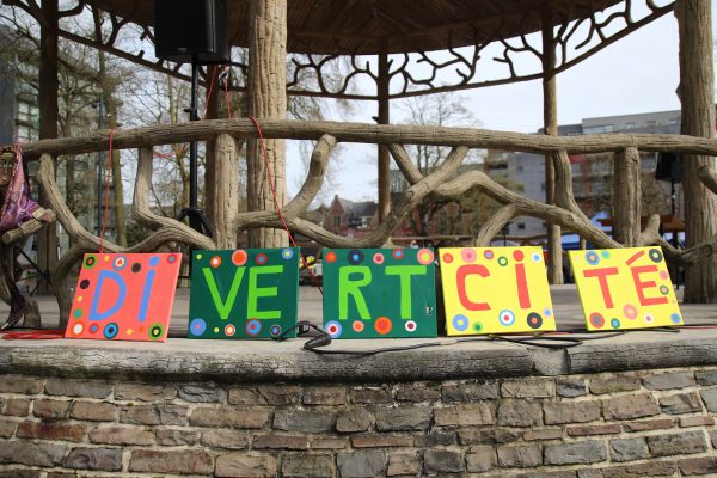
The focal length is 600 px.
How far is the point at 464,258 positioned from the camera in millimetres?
3488

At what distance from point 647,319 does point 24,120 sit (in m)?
31.6

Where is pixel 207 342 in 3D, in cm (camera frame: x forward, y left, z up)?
(320, 81, -55)

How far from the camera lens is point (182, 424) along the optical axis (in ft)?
9.23

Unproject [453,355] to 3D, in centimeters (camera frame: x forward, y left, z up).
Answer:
(277, -44, -54)

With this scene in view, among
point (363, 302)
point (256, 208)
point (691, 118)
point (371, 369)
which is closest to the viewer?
point (371, 369)

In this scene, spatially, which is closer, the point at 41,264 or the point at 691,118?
the point at 691,118

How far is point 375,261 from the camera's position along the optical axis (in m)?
3.40

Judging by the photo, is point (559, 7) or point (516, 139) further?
point (559, 7)

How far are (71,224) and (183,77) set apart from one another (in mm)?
5953

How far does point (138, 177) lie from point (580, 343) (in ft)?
8.90

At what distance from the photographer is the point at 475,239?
372 centimetres

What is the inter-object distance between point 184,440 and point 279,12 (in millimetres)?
2939

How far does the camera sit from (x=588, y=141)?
387cm

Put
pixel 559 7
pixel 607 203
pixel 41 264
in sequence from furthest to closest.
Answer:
pixel 607 203 > pixel 559 7 > pixel 41 264

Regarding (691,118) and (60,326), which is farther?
(691,118)

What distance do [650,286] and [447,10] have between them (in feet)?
23.3

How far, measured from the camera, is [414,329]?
3.26 m

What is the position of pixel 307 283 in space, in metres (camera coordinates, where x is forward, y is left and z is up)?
(11.72, 0.99, -0.88)

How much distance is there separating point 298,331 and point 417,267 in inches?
30.5

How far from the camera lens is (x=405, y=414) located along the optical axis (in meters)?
2.76

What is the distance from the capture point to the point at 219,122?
139 inches

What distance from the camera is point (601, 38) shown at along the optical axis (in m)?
8.52
